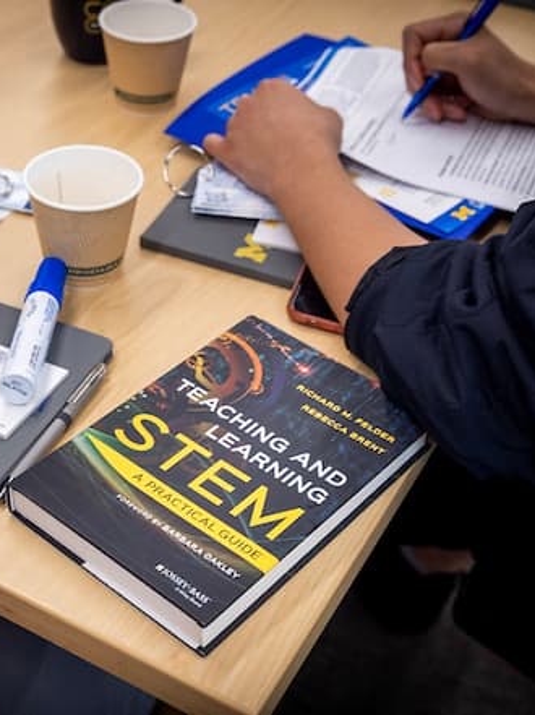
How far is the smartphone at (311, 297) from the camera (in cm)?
79.9
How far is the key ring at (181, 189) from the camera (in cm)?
96.8
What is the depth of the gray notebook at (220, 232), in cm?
85.6
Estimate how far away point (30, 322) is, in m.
0.717
